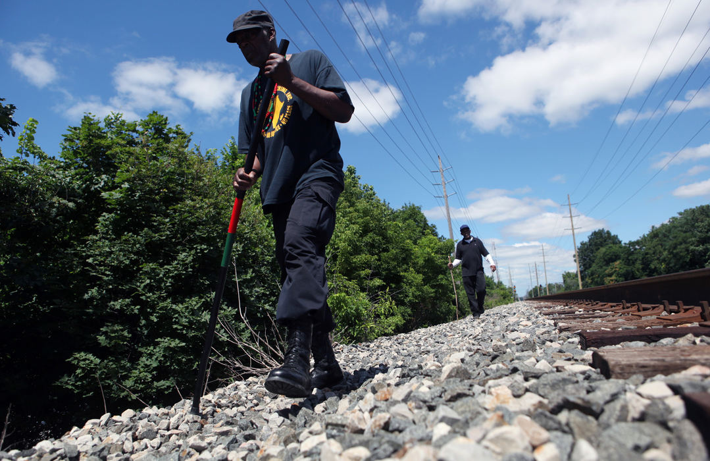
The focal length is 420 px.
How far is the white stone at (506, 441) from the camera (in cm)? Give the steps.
Opposite edges: (481, 443), (528, 438)
Real size ≈ 13.0 cm
Size in pixels = √((528 - 481)² + (443 - 438)²) = 47 px
Depth = focal length × real size / size in pixels = 420 × 13.0 / 47 = 116.2 cm
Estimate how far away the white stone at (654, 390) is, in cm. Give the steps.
Opposite edges: (636, 391), (671, 389)
Real size ≈ 10.6 cm
Size in pixels = √((671 - 636)² + (391 - 389)²) = 35 px
Depth = focal length × real size / size in pixels = 420 × 10.6 / 35 = 127.2 cm
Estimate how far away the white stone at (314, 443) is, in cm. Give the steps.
Opposite edges: (299, 448), (326, 434)
Real size ≈ 11.9 cm
Size in pixels = √((326 - 299)² + (448 - 434)²) = 30 px
Depth = focal length × real size / size in pixels = 420 × 11.9 / 30 = 166.6 cm
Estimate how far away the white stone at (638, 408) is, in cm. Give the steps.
Opposite edges: (631, 391), (631, 421)
Real size ≈ 8.4 cm
Size in pixels = 421 - 391 = 30 px
Depth = focal length × real size / size in pixels = 420 × 8.4 / 30 = 117.6 cm
